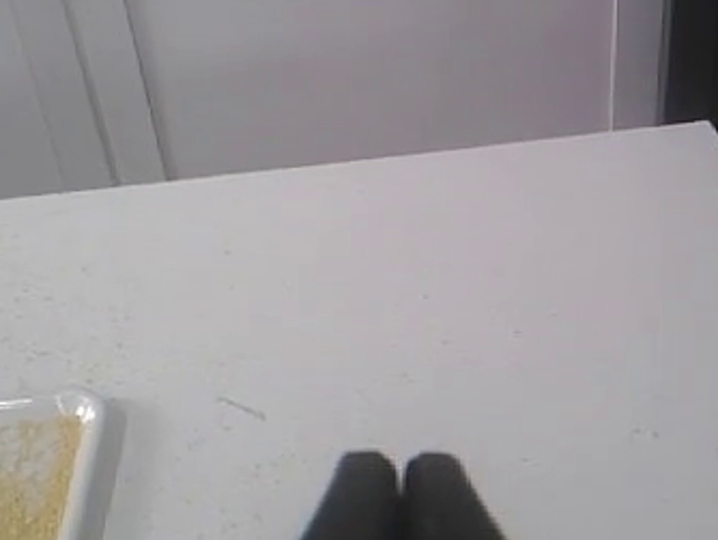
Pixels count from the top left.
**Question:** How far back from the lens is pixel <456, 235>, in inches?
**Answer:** The camera is 28.1 in from pixel <456, 235>.

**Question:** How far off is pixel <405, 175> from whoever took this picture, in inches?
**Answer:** 31.0 in.

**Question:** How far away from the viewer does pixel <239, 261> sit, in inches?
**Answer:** The camera is 27.9 in from pixel <239, 261>.

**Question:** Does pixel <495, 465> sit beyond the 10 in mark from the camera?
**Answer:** yes

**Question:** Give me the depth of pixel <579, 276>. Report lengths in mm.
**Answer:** Its depth is about 664 mm.

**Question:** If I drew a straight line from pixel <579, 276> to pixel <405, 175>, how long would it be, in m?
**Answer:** It comes to 0.177 m.

